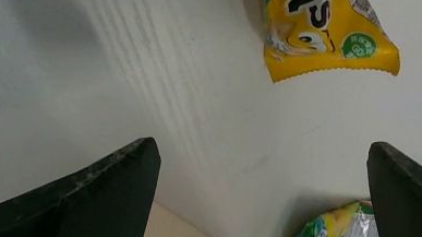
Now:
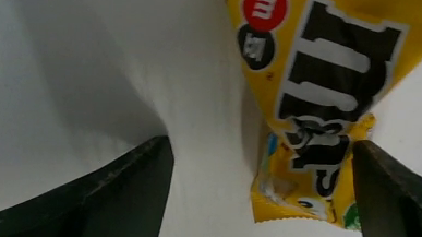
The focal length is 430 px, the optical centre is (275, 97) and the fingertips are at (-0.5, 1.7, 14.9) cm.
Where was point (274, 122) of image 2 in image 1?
out of view
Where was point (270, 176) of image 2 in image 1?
[272, 22]
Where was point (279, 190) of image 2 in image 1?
[282, 33]
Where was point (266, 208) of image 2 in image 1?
[281, 67]
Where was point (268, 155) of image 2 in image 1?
[266, 4]
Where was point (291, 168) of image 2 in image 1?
[288, 12]
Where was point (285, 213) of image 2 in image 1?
[299, 68]
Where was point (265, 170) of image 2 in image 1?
[267, 19]
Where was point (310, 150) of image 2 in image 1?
out of view
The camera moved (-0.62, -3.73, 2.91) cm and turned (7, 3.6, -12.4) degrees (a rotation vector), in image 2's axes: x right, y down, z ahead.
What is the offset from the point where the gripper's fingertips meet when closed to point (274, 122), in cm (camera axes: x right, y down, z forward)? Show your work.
Match in image 1: out of view, so can't triangulate
Estimated depth ≈ 11.6 cm
Right of the camera = (x − centre x) × depth ÷ focal length = (274 − 275) × 11.6 ÷ 430 = 0.0 cm
Down from the camera = (y − centre y) × depth ÷ focal length = (122 − 97) × 11.6 ÷ 430 = 0.7 cm
Offset = (right, down, depth) − fingertips = (0.0, 0.7, 11.6) − (-0.5, 1.7, 14.9) = (0.5, -1.0, -3.3) cm
Is that point where the fingertips would close? no
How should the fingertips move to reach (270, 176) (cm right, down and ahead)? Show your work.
Match in image 1: (272, 22)
Lens distortion: small
With the camera's turn undone = (272, 22) rotated by (-7, -3.6, 12.4) degrees = (256, 73)
Parallax in y = 73 − 176 = -103 px
Pixels from centre = 73 − 97 = -24 px
Depth = (focal length × move down − pixels from centre × move ahead) ÷ parallax = (430 × (-3.73) − (-24) × 2.91) ÷ (-103) = (-1603.9 − (-69.84)) ÷ (-103) = -1534.06 ÷ (-103) = 14.9 cm
Right of the camera = (x − centre x) × depth ÷ focal length = (270 − 275) × 14.9 ÷ 430 = -0.2 cm
Down from the camera = (y − centre y) × depth ÷ focal length = (176 − 97) × 14.9 ÷ 430 = 2.7 cm
Offset = (right, down, depth) − fingertips = (-0.2, 2.7, 14.9) − (-0.5, 1.7, 14.9) = (0.3, 1.0, 0.0) cm
Is that point where the fingertips would close? yes
